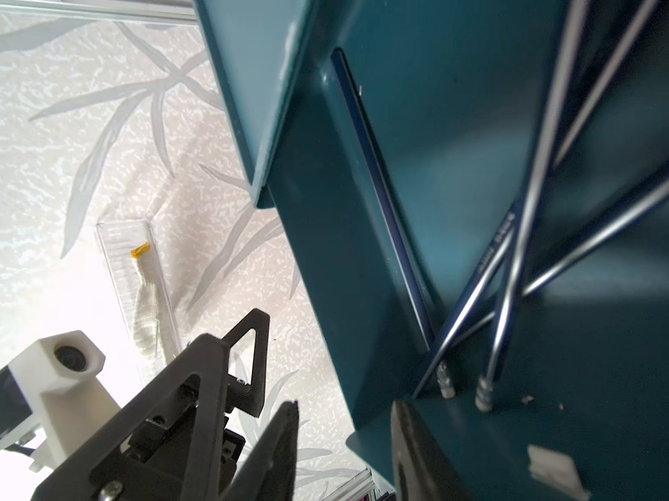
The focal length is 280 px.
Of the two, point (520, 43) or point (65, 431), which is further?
point (65, 431)

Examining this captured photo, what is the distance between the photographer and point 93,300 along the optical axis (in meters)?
0.48

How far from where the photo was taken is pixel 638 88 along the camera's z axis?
0.199 feet

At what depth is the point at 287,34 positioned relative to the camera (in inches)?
2.78

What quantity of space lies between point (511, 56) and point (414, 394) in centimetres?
14.9

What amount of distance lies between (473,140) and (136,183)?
21.70 inches

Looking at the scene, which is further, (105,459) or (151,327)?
(151,327)

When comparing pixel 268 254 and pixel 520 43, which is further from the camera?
pixel 268 254

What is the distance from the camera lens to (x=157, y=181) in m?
0.50

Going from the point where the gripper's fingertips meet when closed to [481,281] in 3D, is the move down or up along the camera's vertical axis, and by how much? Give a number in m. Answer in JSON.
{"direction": "up", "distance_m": 0.039}

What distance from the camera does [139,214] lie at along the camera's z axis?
495 millimetres

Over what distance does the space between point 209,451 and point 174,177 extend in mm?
496

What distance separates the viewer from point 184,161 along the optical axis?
0.52 meters

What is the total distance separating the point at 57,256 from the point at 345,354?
20.96 inches

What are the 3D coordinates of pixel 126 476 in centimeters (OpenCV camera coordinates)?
(-8.8, 8.9, 12.2)

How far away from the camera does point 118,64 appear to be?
1.520 ft

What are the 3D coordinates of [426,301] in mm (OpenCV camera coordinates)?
(52, 27, 156)

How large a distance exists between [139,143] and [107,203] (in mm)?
106

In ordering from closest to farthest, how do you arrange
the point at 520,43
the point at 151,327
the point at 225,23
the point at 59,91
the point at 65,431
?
1. the point at 520,43
2. the point at 225,23
3. the point at 65,431
4. the point at 151,327
5. the point at 59,91

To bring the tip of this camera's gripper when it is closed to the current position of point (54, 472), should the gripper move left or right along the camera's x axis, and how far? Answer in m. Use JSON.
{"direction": "left", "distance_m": 0.113}

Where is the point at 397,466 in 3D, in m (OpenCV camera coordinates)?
(0.020, 0.063, 0.087)

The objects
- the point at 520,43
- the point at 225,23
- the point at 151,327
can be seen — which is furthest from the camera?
the point at 151,327

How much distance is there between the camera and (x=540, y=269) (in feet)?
0.32

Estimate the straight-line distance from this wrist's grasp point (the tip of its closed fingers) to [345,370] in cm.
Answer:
6.0

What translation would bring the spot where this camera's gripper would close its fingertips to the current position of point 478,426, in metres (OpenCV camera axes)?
(0.058, 0.020, 0.024)

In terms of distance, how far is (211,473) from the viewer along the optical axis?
0.395 feet

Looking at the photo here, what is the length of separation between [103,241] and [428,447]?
45.1cm
